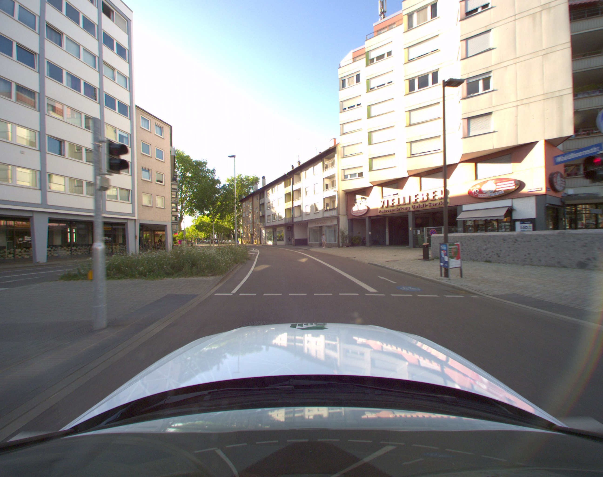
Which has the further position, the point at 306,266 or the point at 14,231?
the point at 14,231

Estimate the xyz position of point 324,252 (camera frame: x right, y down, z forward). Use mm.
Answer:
(1902, 1560, 23294)

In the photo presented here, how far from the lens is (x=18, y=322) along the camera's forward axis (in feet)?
16.4

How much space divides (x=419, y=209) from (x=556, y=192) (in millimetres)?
8588

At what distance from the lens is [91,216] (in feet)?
65.1

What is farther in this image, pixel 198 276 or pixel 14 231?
pixel 14 231

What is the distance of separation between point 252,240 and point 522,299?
5799 centimetres

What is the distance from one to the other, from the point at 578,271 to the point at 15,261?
3365 centimetres

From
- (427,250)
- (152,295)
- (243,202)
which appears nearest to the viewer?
(152,295)

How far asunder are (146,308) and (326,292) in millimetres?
4860

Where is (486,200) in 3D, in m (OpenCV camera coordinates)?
(13.27, -2.64, 16.58)

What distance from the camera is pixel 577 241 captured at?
27.4 ft

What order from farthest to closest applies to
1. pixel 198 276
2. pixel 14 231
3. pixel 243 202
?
pixel 243 202 → pixel 14 231 → pixel 198 276

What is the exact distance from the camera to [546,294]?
6171 mm

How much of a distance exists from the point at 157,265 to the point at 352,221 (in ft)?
77.0

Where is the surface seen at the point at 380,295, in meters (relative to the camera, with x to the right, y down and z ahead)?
(2.21, 1.69, 6.63)

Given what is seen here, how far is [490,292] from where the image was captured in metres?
6.64

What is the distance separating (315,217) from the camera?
33.8 meters

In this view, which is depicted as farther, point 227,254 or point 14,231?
point 14,231

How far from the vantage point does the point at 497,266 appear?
10.1 metres

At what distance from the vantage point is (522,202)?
14950 mm

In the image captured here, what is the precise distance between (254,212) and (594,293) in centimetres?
5609

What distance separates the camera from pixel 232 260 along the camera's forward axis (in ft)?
38.6
